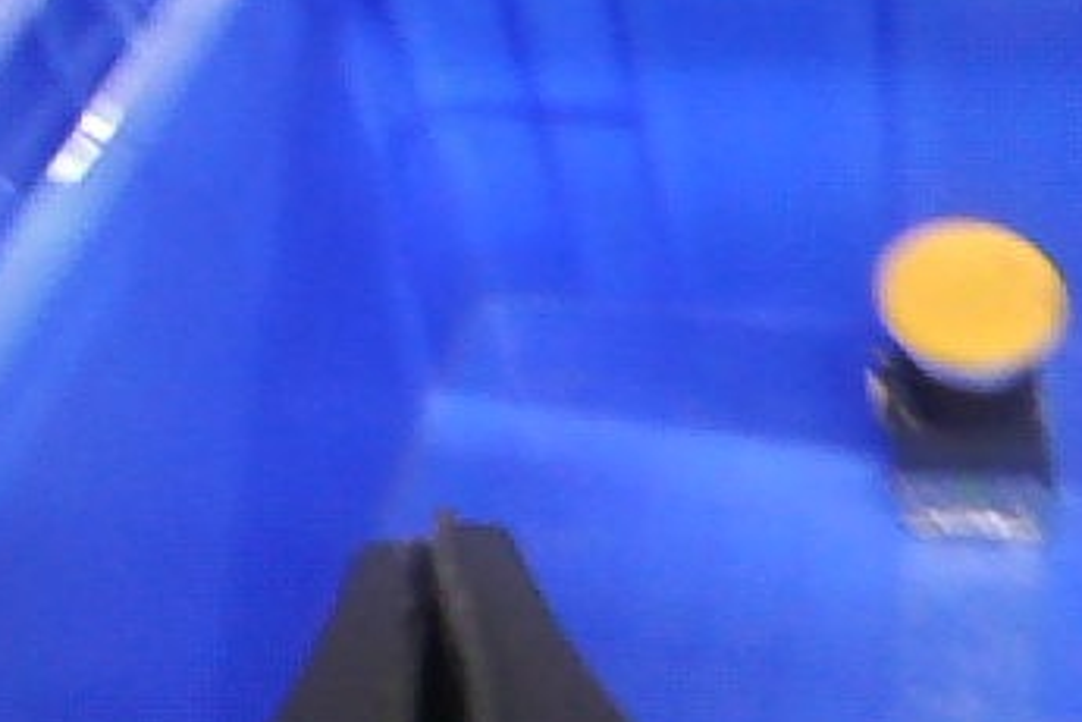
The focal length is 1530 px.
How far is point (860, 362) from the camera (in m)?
0.41
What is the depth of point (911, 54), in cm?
35.1
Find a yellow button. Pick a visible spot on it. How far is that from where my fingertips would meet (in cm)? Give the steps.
Where the fingertips would meet: at (435, 648), depth ≈ 11.7 cm
Yellow button: at (967, 296), depth ≈ 32.6 cm
Ahead = object depth − fingertip depth = 32.6 − 11.7 = 20.9 cm
Right of the fingertips ≈ 11.4 cm
Down from the fingertips ≈ -1.8 cm
Distance = √(ahead² + right² + down²) = √(20.9² + 11.4² + (-1.8)²) = 23.9 cm
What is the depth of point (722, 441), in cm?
40.5
